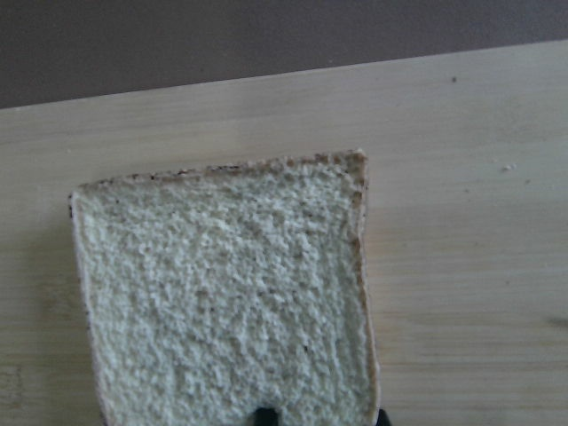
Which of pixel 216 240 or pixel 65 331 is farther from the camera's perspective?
pixel 65 331

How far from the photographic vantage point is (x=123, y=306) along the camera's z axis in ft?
0.48

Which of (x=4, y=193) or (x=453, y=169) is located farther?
(x=4, y=193)

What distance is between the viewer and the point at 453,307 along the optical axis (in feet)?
0.49

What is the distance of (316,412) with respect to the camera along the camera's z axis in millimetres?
140

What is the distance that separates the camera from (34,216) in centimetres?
17.8

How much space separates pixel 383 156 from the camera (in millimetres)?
155

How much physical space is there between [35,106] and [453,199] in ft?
0.59

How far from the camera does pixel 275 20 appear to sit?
17.3cm

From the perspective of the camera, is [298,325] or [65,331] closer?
[298,325]

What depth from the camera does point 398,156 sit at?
0.506ft

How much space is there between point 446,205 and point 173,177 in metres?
0.10

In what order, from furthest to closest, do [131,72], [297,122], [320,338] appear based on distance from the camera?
[131,72], [297,122], [320,338]

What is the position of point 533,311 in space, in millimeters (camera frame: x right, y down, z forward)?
(88, 36, 145)

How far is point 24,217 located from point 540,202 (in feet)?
0.68

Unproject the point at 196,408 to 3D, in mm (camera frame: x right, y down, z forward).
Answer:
(-31, 69, 144)

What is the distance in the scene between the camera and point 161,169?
16.9 centimetres

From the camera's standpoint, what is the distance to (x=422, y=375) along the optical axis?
0.15m

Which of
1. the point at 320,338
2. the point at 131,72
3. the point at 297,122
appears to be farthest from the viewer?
the point at 131,72

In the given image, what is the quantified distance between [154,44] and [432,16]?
0.12m

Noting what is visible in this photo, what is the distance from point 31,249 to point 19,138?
0.163 feet

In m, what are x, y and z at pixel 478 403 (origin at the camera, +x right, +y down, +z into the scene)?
(0.070, 0.069, 0.147)

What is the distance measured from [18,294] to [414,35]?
0.654 ft
